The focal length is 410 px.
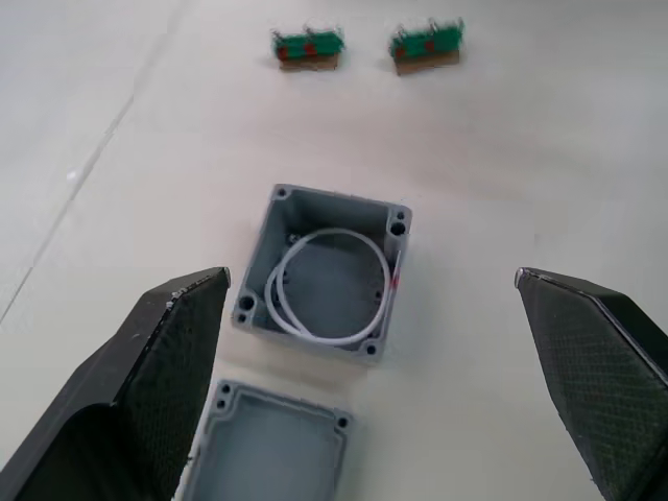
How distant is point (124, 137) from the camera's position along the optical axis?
0.948ft

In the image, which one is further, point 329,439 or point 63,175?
point 63,175

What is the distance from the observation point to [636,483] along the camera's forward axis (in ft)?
0.203

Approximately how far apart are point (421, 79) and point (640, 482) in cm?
25.8

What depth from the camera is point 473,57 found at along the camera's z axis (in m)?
0.274

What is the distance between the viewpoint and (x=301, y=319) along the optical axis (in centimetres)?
21.1

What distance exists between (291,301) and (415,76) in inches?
6.77

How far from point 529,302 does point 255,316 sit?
0.422 ft

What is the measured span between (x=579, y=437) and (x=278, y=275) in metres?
0.159

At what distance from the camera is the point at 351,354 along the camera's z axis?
7.58 inches

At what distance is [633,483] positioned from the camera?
0.062m

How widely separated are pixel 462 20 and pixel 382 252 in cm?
19.1

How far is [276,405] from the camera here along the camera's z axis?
20.0 centimetres

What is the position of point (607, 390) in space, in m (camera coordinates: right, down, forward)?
(0.045, 0.023, 0.067)

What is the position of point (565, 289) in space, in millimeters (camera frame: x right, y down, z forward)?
(45, 8, 81)

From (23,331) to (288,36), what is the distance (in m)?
0.250

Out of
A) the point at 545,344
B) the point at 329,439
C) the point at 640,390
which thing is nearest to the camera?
the point at 640,390

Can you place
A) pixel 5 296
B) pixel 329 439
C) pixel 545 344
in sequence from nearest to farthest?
pixel 545 344, pixel 329 439, pixel 5 296

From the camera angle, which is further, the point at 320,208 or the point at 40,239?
the point at 40,239

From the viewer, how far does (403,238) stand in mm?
183

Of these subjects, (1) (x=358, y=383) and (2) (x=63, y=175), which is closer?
(1) (x=358, y=383)

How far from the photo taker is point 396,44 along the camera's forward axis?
0.263 m

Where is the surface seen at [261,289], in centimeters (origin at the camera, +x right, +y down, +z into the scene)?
(-3.7, 2.0, 20.9)
